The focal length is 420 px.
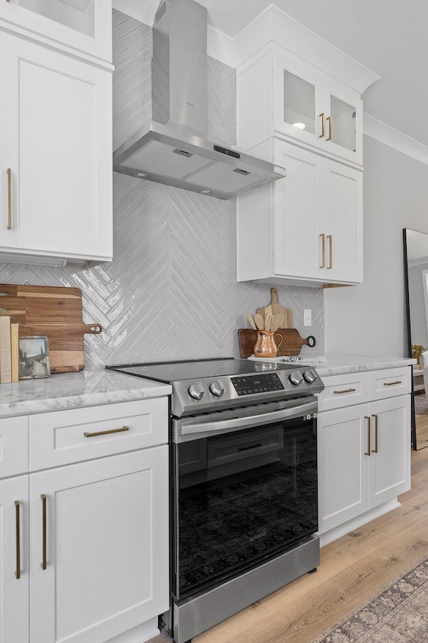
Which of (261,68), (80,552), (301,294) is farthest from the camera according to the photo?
(301,294)

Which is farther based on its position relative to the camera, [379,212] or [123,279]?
[379,212]

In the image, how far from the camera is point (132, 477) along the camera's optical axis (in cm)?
145

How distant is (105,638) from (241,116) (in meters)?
2.67

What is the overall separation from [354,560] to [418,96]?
325cm

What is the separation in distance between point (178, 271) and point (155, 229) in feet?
0.85

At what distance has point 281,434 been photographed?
1.85 m

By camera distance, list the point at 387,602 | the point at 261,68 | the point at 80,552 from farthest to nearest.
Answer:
the point at 261,68
the point at 387,602
the point at 80,552

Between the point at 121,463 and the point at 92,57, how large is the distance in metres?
1.56

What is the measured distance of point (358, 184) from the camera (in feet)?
9.42

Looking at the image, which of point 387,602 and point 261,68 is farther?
point 261,68

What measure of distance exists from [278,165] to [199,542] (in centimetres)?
184

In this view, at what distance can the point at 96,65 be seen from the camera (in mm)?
1691

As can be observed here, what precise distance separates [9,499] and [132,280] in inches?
48.4

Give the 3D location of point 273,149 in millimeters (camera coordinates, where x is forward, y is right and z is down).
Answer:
(2370, 334, -958)

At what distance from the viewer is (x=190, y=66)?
7.22 ft

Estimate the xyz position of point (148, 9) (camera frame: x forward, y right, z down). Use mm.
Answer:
(2216, -342, -1632)

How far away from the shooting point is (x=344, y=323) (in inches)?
133

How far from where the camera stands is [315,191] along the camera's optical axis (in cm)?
259

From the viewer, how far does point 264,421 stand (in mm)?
1763

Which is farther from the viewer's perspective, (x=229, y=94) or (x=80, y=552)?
(x=229, y=94)

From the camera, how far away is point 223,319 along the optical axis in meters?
2.57

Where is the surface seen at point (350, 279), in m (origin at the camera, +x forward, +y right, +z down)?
(2.85, 0.91, -0.28)
